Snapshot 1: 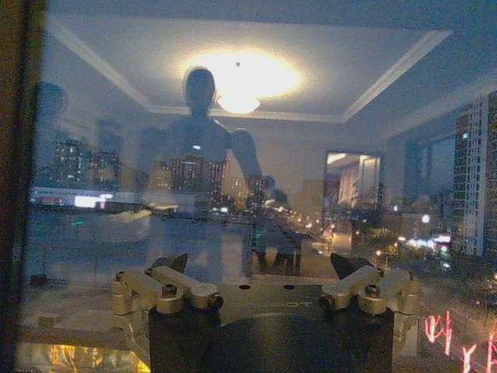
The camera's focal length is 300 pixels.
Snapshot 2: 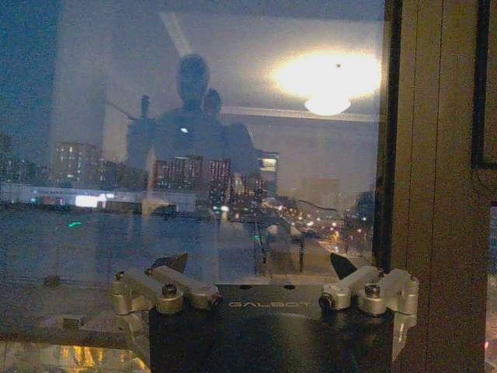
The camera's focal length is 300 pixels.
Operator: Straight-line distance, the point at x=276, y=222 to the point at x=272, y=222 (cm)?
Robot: 0.6 cm
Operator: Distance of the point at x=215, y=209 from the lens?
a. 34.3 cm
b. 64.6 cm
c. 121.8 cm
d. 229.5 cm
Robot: a.
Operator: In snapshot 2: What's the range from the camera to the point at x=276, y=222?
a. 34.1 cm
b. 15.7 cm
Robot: a.
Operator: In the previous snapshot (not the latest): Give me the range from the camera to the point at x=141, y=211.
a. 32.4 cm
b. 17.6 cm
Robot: a.
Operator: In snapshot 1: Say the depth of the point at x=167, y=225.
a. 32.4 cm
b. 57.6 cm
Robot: a.
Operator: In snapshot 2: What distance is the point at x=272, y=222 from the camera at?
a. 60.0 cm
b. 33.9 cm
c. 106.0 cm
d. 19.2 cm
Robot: b.
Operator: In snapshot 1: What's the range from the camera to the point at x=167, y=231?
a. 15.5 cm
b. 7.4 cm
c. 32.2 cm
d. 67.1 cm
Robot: c.
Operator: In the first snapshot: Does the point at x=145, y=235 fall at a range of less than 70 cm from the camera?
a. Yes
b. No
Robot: a.
